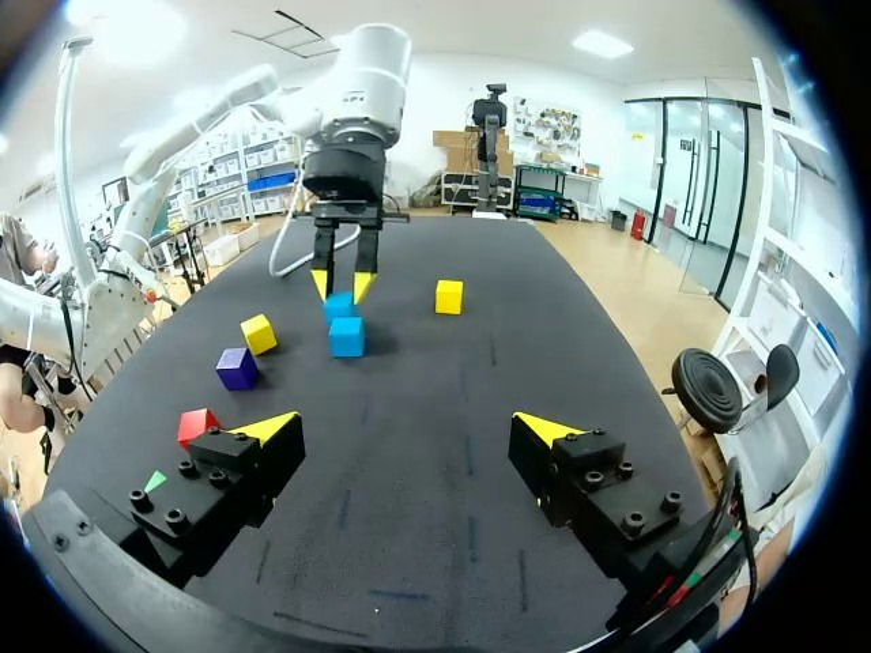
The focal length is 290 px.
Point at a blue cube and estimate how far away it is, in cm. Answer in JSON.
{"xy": [346, 332], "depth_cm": 27.1}
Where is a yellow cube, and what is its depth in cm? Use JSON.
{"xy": [259, 332], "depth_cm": 27.7}
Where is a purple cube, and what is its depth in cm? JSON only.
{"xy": [237, 370], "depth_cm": 22.6}
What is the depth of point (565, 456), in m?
0.064
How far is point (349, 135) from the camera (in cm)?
26.7
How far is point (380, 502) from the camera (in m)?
0.160
